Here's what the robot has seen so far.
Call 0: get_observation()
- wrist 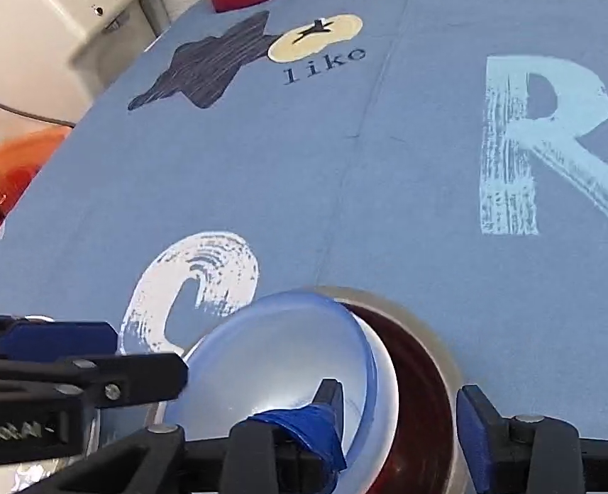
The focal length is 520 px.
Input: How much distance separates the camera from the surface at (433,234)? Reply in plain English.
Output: About 30.1 cm from the camera.
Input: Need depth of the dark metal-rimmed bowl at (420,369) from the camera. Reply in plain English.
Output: Approximately 20.2 cm.
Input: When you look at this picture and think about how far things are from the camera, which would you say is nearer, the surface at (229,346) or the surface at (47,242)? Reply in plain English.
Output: That's the surface at (229,346).
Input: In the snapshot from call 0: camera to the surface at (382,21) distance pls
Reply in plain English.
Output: It's about 52.2 cm away.
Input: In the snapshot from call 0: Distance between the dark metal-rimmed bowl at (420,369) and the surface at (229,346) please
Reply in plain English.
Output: I'd say 8.5 cm.
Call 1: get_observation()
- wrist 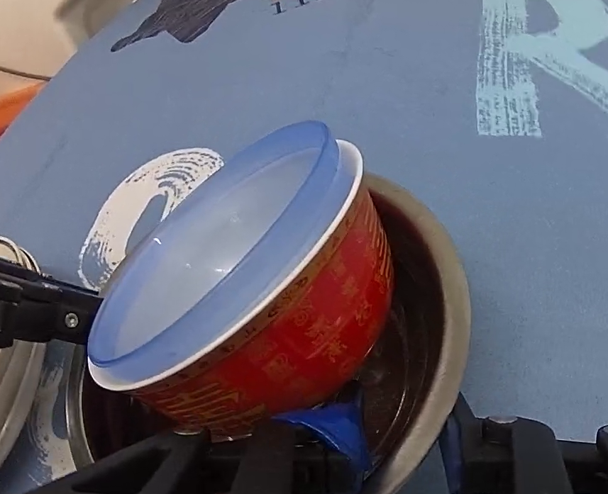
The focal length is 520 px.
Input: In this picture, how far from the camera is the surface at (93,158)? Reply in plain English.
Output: About 38.8 cm from the camera.
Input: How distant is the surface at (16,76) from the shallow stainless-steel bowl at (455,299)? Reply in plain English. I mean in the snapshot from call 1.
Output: About 93.6 cm.
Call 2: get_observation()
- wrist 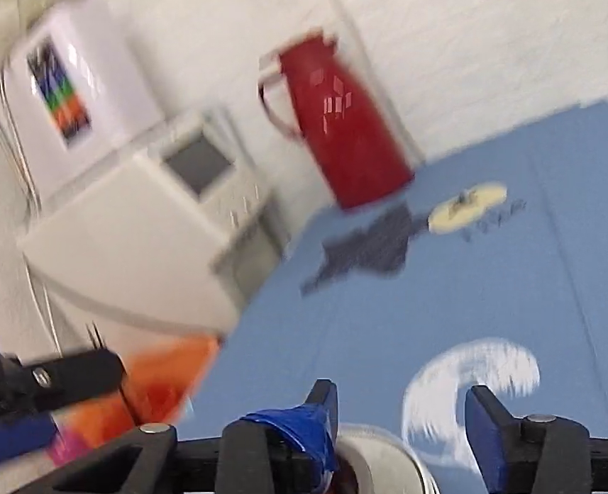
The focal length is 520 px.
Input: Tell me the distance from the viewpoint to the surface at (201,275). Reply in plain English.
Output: 88.0 cm.
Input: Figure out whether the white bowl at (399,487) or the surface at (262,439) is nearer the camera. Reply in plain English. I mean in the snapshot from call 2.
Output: Closer: the surface at (262,439)
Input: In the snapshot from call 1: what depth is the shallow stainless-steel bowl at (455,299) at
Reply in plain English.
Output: The camera is 12.8 cm from the shallow stainless-steel bowl at (455,299).
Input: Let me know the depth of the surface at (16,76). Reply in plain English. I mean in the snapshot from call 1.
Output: About 80.9 cm.
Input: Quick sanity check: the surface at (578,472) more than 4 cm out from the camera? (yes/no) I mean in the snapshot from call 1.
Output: Yes.
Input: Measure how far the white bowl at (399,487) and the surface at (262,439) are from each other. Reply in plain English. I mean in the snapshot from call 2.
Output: approx 18.1 cm
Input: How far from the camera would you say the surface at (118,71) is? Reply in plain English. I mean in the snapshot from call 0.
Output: 84.7 cm.
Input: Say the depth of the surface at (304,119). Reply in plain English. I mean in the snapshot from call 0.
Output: Somewhere near 43.3 cm.
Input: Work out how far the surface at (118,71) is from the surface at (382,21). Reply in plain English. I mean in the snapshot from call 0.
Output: It comes to 52.4 cm.
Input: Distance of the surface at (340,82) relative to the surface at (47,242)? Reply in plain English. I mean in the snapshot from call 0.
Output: It's about 31.1 cm.
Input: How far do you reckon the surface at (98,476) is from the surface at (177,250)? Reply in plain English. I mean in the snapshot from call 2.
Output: Approximately 80.9 cm.
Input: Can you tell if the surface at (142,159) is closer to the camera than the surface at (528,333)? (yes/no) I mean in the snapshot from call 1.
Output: No.
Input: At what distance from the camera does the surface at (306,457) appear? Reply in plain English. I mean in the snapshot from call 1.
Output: The depth is 9.3 cm.
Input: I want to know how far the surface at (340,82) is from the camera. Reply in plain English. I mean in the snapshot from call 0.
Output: The camera is 45.6 cm from the surface at (340,82).
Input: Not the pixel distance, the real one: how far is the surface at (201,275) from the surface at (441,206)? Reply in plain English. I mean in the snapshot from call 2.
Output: It's about 41.9 cm.
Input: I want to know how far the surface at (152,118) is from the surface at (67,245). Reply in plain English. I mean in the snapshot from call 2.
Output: Roughly 28.5 cm in a straight line.
